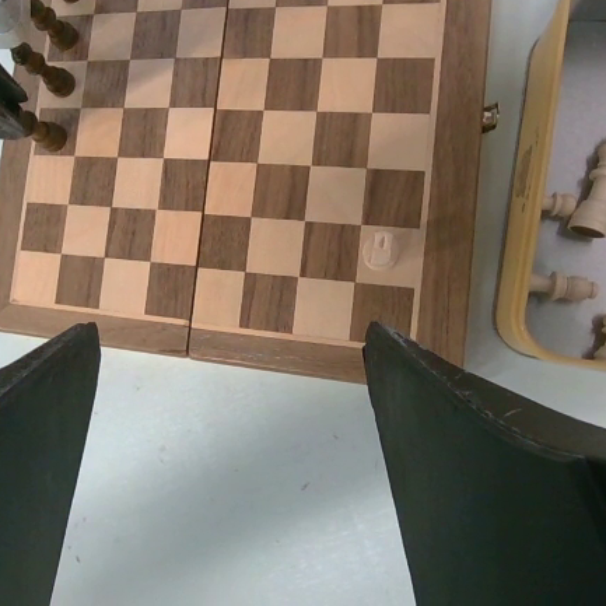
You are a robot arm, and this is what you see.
**Question:** Which way should the end effector shift to line up with the yellow tin seen at x=519, y=214, left or right?
**Answer:** Right.

**Question:** How far forward must the end effector still travel before its fingertips draw level with the yellow tin seen at x=519, y=214 in centimetres? A rough figure will do.
**Answer:** 11 centimetres.

